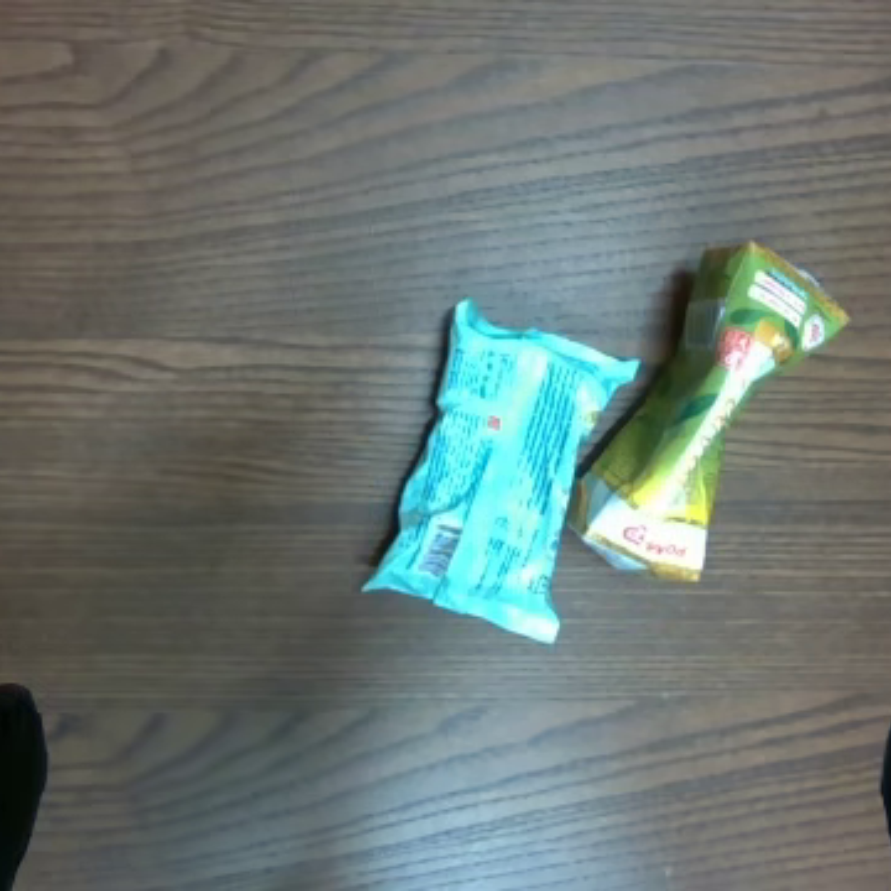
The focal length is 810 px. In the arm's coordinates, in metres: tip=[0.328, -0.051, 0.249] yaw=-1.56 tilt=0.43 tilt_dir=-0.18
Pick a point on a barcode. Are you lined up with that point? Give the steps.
Barcode: pixel (444, 540)
Where the gripper would land: (397, 509)
Offset right in the image ≈ 0.019 m
Offset up in the image ≈ -0.011 m
Image right, in the arm's axes = (cos(yaw), sin(yaw)) = (cos(-1.56), sin(-1.56)) = (0.011, -1.000)
Image up, in the arm's axes = (-sin(yaw), cos(yaw)) = (1.000, 0.011)
Move = offset right · image right + offset up · image up = 0.019 · (0.011, -1.000) + (-0.011) · (1.000, 0.011) = (-0.011, -0.019) m
Target = tip + move = (0.328, -0.051) + (-0.011, -0.019) = (0.317, -0.070) m
Distance to move = √((-0.011)² + (-0.019)²) = 0.022 m
Lined up (within 0.02 m)? 0.022 ≥ 0.02, so no
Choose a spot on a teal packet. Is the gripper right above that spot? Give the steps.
Teal packet: pixel (528, 387)
Where the gripper would land: (397, 509)
Offset right in the image ≈ 0.052 m
Offset up in the image ≈ 0.051 m
Image right, in the arm's axes = (cos(yaw), sin(yaw)) = (cos(-1.56), sin(-1.56)) = (0.011, -1.000)
Image up, in the arm's axes = (-sin(yaw), cos(yaw)) = (1.000, 0.011)
Move = offset right · image right + offset up · image up = 0.052 · (0.011, -1.000) + 0.051 · (1.000, 0.011) = (0.052, -0.051) m
Target = tip + move = (0.328, -0.051) + (0.052, -0.051) = (0.380, -0.102) m
Distance to move = √(0.052² + (-0.051)²) = 0.073 m
Lined up (within 0.02 m)? 0.073 ≥ 0.02, so no
